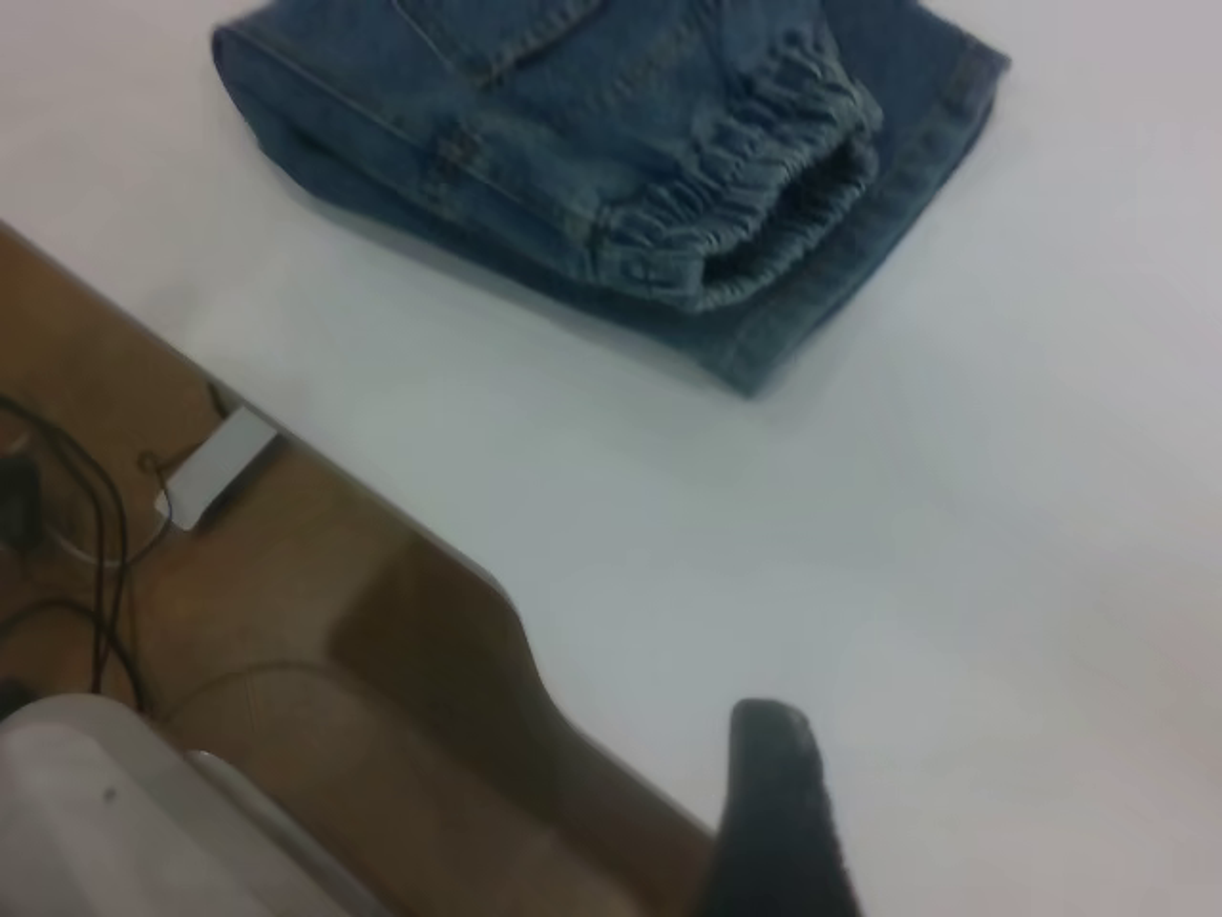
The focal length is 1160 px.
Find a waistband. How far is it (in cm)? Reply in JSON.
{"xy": [764, 190], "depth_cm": 40.5}
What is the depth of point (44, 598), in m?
1.31
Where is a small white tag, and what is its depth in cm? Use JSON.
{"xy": [222, 469], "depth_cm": 131.5}
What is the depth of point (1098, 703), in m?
0.38
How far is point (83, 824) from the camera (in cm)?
66.4
